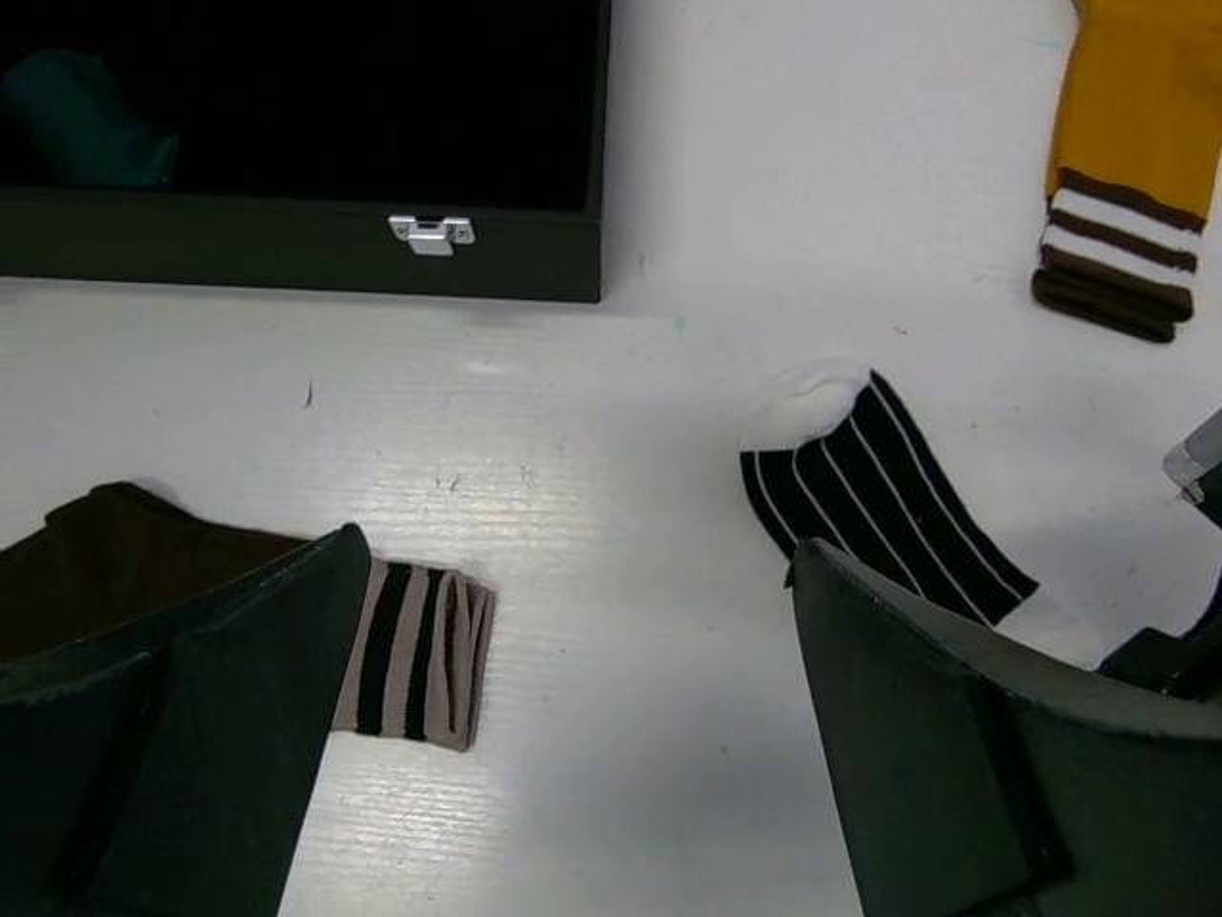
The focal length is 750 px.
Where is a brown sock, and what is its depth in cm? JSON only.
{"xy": [411, 679], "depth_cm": 31.3}
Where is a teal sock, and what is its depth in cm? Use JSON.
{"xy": [77, 115], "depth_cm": 31.2}
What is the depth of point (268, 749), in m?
0.107
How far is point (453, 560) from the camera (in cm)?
33.0
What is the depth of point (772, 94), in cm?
37.8
